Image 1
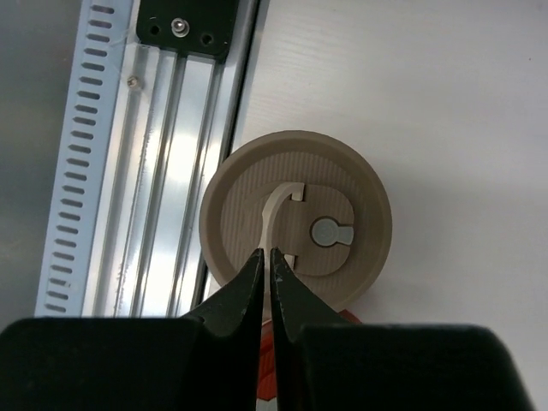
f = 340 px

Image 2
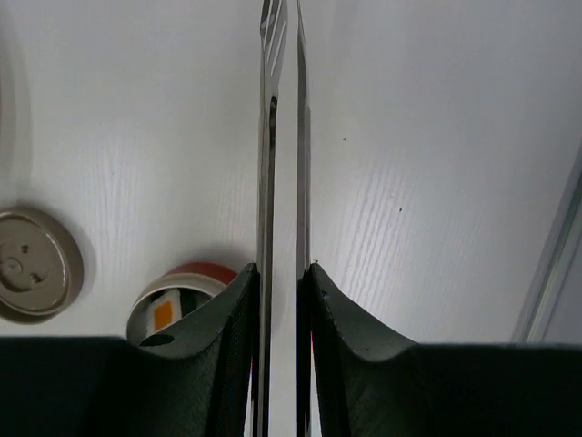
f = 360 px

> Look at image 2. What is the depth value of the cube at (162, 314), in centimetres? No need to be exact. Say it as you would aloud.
Thirty-one centimetres.
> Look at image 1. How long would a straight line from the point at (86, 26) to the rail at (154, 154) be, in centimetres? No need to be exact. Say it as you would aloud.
Eleven centimetres.
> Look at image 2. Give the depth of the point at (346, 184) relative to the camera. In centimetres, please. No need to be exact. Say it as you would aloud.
Thirty centimetres.
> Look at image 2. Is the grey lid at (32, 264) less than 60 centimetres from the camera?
Yes.
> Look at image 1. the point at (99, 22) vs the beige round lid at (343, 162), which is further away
The point at (99, 22).
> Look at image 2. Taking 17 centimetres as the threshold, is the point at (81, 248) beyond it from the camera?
Yes.
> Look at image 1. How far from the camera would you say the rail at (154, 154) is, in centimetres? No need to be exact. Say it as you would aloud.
Twenty-six centimetres.
